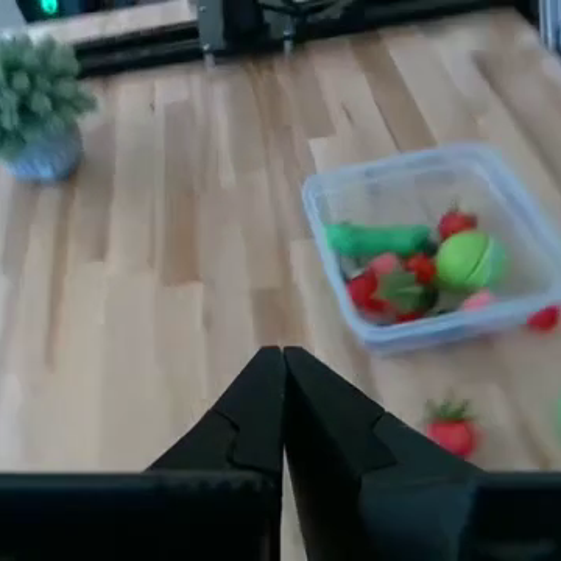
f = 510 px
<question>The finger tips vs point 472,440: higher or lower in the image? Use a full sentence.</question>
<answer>The finger tips are higher in the image.</answer>
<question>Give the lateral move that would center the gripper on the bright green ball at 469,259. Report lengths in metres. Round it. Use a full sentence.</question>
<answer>The off-center distance of the bright green ball at 469,259 from the gripper centerline is 0.17 metres right.</answer>
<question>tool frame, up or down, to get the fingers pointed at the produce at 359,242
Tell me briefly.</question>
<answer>It's down in the gripper's frame.</answer>
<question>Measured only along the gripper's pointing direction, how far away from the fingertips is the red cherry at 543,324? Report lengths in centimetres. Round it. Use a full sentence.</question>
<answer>The along-axis distance from the fingertips to the red cherry at 543,324 works out to 26 centimetres.</answer>
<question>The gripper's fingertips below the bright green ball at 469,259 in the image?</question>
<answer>Yes.</answer>
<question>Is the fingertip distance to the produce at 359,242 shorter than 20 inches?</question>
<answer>yes</answer>
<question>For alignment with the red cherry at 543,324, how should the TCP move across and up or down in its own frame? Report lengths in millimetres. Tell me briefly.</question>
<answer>You'd move 222 millimetres right and 106 millimetres down.</answer>
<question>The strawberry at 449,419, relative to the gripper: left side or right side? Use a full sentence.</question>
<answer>With the gripper as reference, the strawberry at 449,419 sits to the right.</answer>
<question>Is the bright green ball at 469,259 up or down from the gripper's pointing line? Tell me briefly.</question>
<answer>It's down.</answer>
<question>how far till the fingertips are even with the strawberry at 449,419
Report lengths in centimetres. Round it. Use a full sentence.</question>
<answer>Measured along the approach axis, the fingertips are short of the strawberry at 449,419 by 20 centimetres.</answer>
